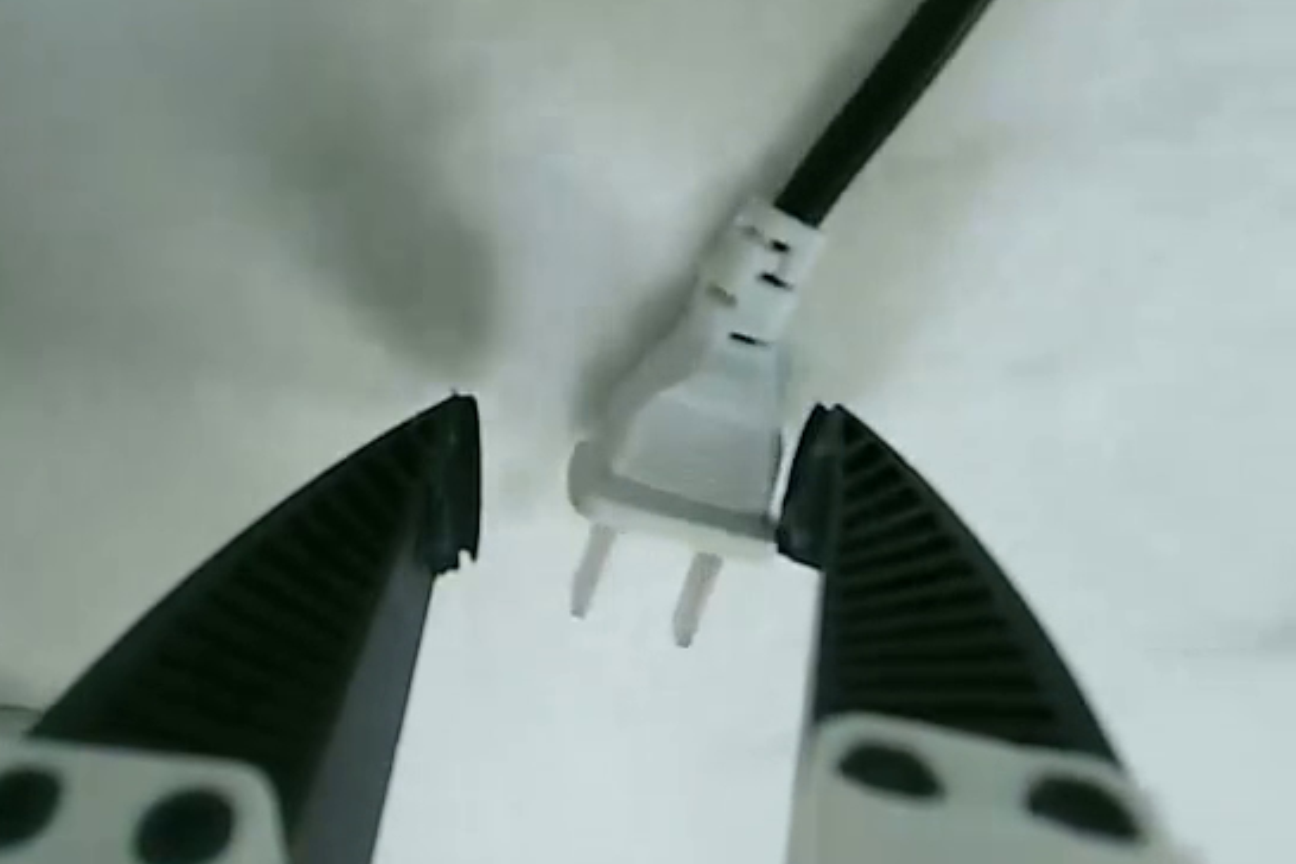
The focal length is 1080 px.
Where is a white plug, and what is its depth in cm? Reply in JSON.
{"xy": [687, 459], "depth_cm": 12.4}
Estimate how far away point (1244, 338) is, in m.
0.122
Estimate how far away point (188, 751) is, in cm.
8.0
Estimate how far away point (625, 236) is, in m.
0.120
